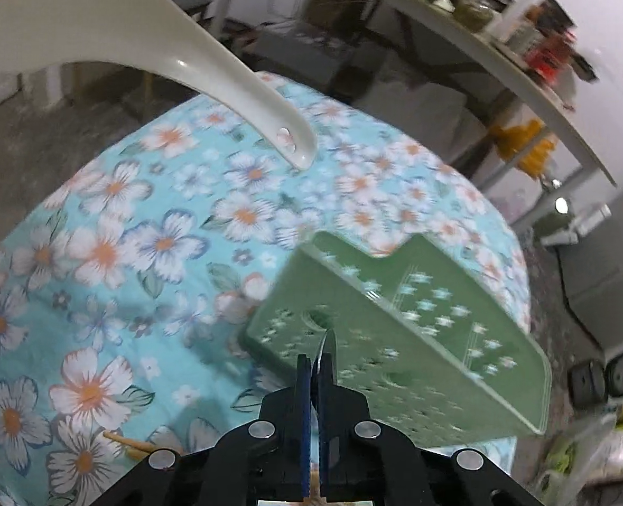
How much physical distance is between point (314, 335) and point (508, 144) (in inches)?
64.96

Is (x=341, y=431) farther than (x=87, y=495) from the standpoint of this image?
No

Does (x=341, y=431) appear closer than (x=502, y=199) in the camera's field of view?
Yes

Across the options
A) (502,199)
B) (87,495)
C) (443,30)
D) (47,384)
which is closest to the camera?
(87,495)

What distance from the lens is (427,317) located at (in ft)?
0.712

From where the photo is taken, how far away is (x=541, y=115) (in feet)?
1.816

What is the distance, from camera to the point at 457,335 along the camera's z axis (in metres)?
0.208

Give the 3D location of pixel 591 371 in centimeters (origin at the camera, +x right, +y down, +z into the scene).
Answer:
(137.9, 53.9, 107.0)

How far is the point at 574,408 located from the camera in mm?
1092

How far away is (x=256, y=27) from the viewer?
1.387m

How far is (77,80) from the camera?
0.860 meters

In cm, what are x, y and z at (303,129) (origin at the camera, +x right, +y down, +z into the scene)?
(-0.3, -4.8, 11.9)

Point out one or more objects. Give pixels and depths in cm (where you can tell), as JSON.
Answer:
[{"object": "thin metal utensil", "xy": [326, 349]}, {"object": "flowered tablecloth", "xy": [99, 256], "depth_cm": 23.2}, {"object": "green perforated utensil holder", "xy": [395, 341], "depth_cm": 14.9}]

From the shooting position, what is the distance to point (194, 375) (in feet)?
0.710

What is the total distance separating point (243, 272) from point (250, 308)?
0.033 m

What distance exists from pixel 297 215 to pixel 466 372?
0.240 m

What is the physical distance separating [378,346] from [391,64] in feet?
4.351

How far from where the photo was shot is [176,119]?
1.145 ft
